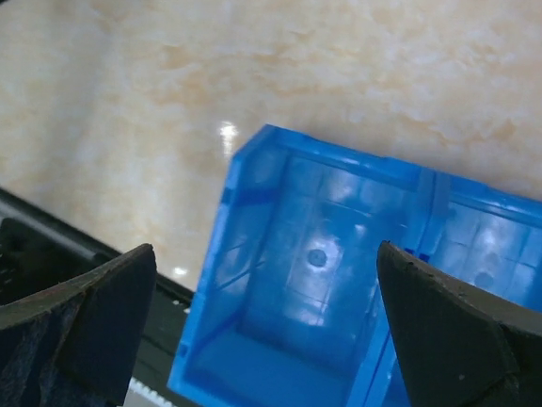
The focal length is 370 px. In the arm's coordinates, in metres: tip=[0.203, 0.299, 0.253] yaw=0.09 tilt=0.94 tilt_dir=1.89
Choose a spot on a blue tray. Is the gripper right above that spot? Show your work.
Blue tray: at (286, 341)
Spot straight below the gripper: (339, 229)
Offset right in the image ≈ -0.056 m
Offset up in the image ≈ -0.120 m
Image right, in the arm's axes = (cos(yaw), sin(yaw)) = (cos(0.09), sin(0.09)) = (0.996, 0.090)
Image up, in the arm's axes = (-sin(yaw), cos(yaw)) = (-0.090, 0.996)
Move = offset right · image right + offset up · image up = -0.056 · (0.996, 0.090) + (-0.120) · (-0.090, 0.996) = (-0.045, -0.125) m
New position = tip + move = (0.203, 0.299) + (-0.045, -0.125) = (0.158, 0.174) m
Distance to move = √((-0.045)² + (-0.125)²) = 0.133 m
Lined up (within 0.02 m)? 0.133 ≥ 0.02, so no
